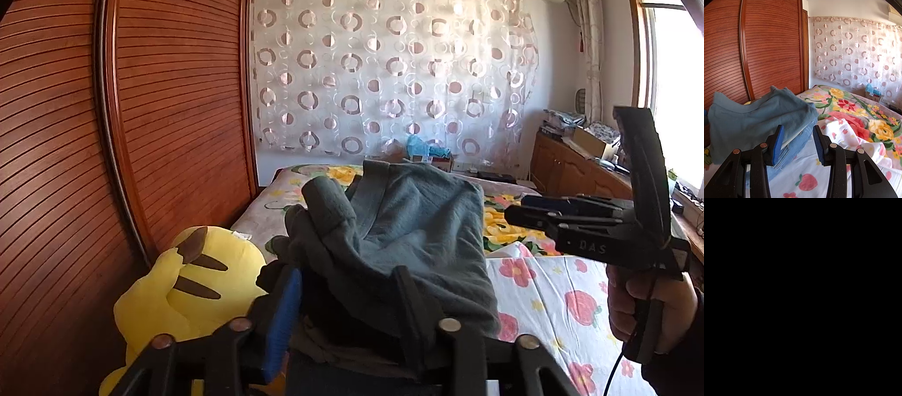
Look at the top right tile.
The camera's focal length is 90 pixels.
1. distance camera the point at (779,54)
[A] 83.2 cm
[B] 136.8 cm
A
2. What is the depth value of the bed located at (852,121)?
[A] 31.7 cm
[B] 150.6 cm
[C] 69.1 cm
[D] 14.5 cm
C
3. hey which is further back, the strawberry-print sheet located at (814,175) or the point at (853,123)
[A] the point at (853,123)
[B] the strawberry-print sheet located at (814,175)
A
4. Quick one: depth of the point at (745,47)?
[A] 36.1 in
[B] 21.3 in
B
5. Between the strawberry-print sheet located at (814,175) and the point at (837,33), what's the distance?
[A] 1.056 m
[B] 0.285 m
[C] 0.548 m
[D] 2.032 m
D
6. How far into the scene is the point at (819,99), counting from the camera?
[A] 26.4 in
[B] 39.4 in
B
